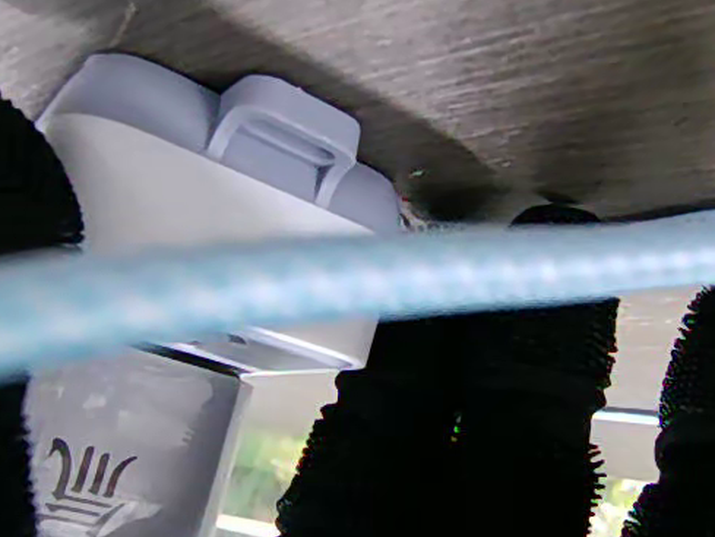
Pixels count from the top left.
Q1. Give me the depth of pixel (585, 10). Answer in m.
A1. I'd say 0.073 meters.

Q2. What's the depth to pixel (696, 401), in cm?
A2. Around 11.0 centimeters.

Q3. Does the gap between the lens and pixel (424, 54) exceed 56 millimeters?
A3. yep

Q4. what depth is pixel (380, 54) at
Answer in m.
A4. About 0.090 meters from the camera.

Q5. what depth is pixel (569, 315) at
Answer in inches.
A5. I'd say 4.1 inches.

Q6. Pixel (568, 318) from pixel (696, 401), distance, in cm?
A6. Roughly 2.5 centimeters.

